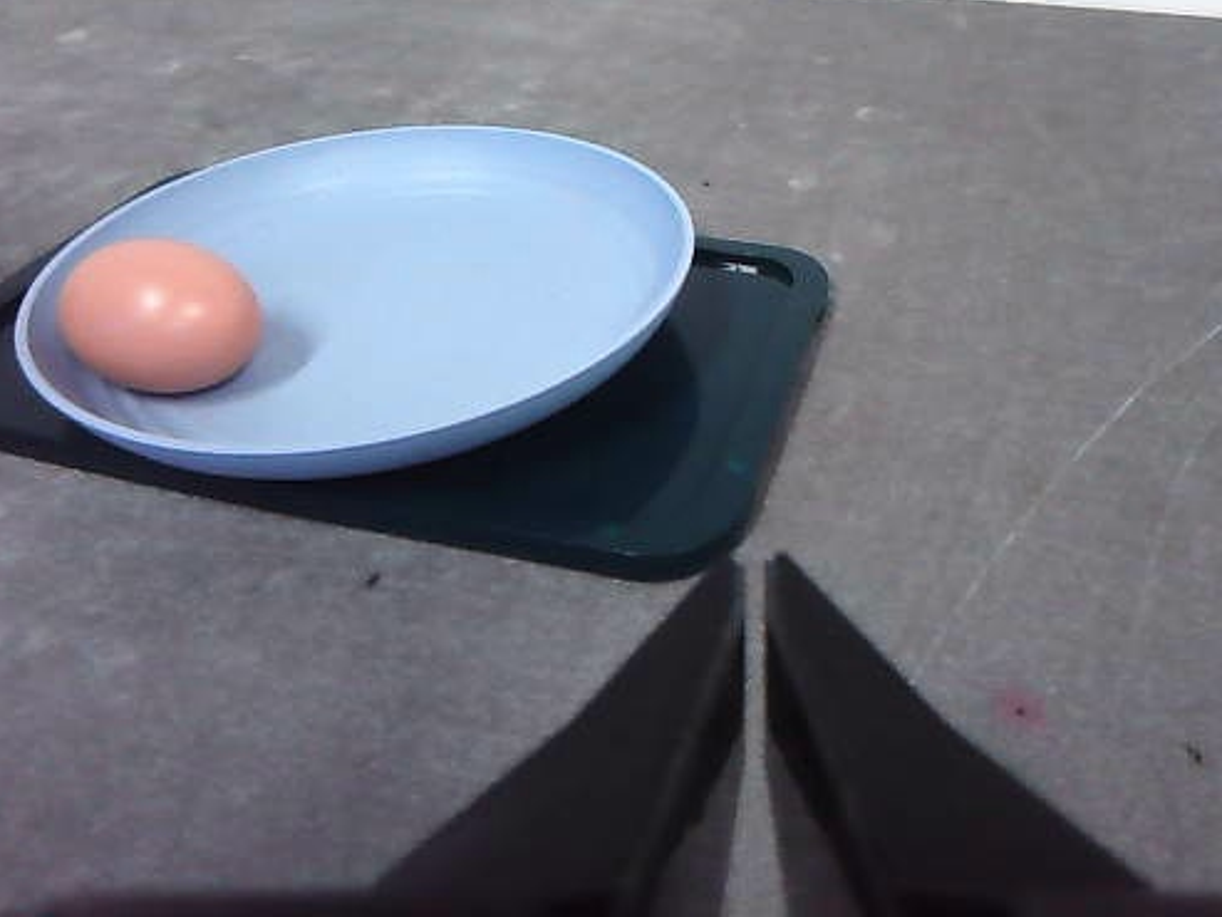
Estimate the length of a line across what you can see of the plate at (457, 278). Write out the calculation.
Real span ≈ 18.9 cm
Edges: (24, 369), (692, 236)
Span in pixels = √((692 - 24)² + (369 - 236)²) = 681 px
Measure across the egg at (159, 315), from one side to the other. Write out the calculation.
Real span ≈ 4.4 cm
Edges: (159, 239), (159, 392)
Span in pixels = 392 - 239 = 153 px
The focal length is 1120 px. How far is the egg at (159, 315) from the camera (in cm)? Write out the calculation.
Distance from the camera = focal length × real span / span in pixels = 1120 × 4.4 / 153 = 32.2 cm
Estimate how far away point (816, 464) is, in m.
0.323
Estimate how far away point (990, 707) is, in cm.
25.5
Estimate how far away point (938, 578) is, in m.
0.287
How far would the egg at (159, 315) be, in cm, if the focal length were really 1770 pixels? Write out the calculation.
Distance from the camera = focal length × real span / span in pixels = 1770 × 4.4 / 153 = 50.9 cm
